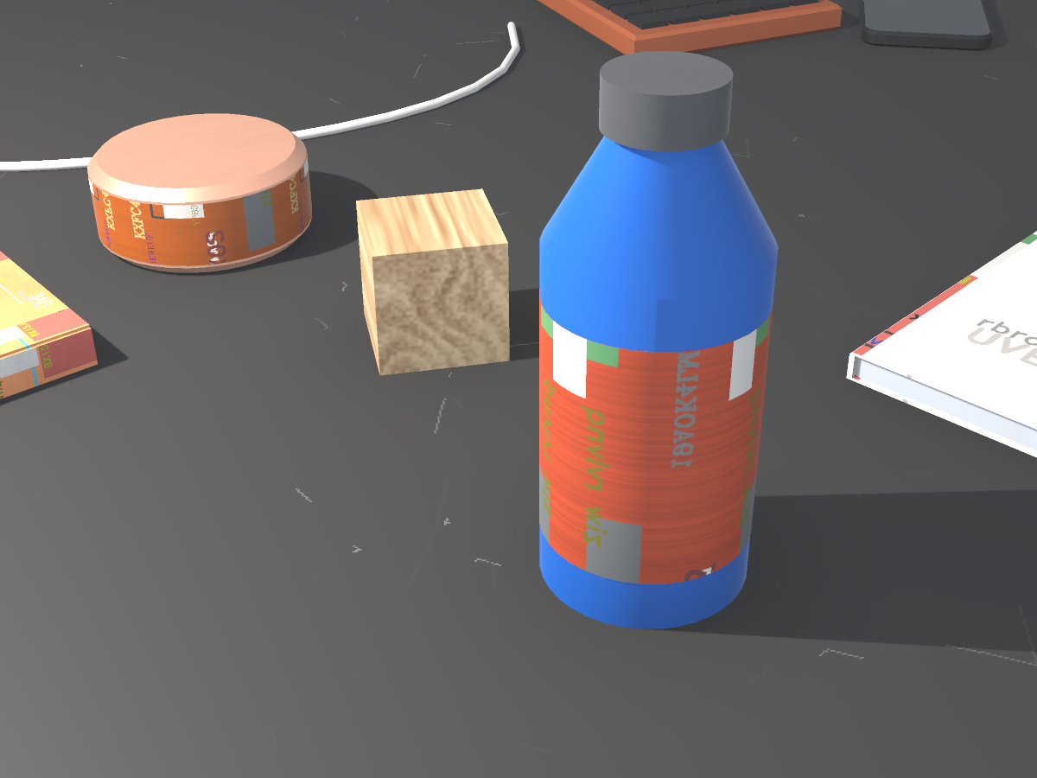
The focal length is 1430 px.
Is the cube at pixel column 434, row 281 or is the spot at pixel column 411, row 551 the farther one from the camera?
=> the cube at pixel column 434, row 281
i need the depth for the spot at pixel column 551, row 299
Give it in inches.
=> about 13.4 inches
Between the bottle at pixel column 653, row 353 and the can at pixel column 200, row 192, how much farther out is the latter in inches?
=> about 7.9 inches
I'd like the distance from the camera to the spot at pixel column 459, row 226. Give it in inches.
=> about 18.8 inches
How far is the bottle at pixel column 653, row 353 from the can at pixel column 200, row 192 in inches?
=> about 10.2 inches
